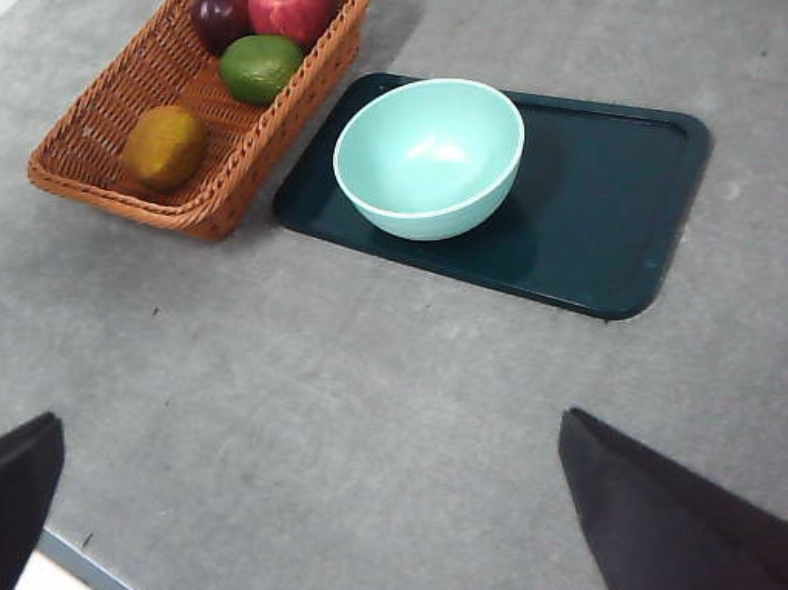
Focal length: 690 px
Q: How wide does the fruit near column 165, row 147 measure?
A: Somewhere near 59 millimetres.
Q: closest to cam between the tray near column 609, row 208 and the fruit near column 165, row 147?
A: The tray.
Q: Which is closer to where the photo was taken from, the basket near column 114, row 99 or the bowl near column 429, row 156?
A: I'd say the bowl.
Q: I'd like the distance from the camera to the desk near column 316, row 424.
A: Its depth is about 414 millimetres.
